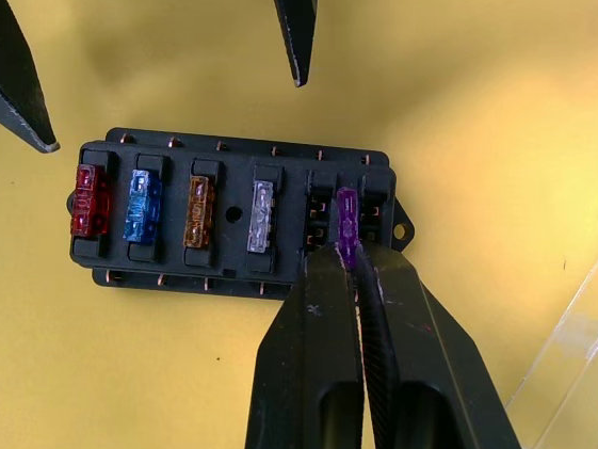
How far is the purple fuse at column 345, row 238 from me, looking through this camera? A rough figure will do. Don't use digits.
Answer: Ten centimetres
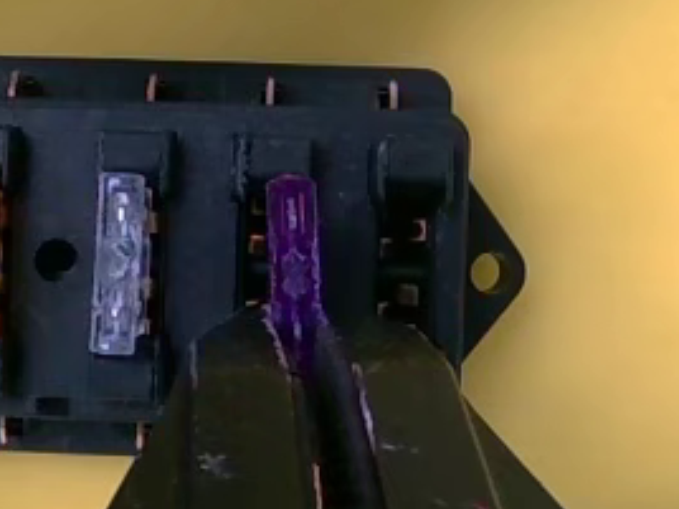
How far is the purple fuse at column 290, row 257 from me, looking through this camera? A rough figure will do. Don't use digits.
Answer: Eleven centimetres
